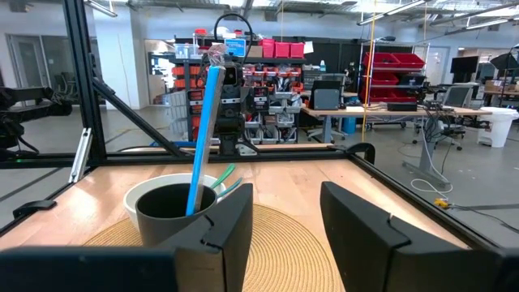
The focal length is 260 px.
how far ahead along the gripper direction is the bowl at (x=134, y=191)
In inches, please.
10.2

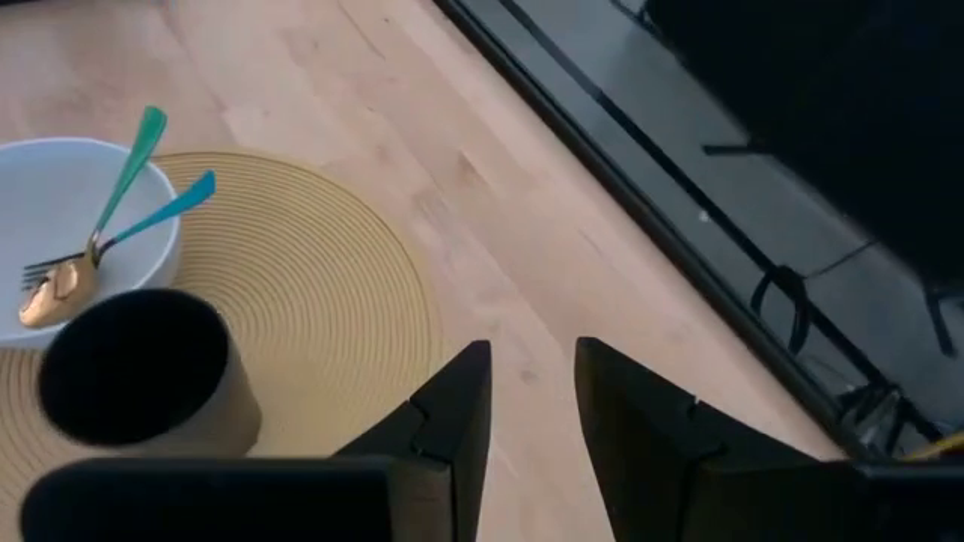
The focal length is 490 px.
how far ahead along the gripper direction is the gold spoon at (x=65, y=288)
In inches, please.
8.0

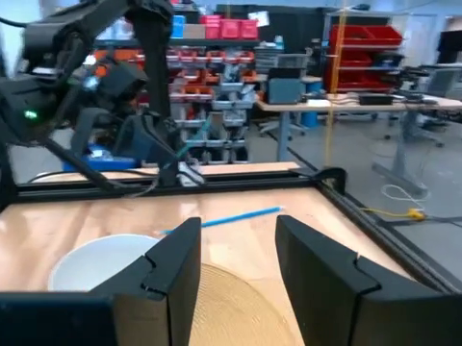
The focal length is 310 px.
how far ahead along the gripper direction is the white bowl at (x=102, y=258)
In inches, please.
10.7

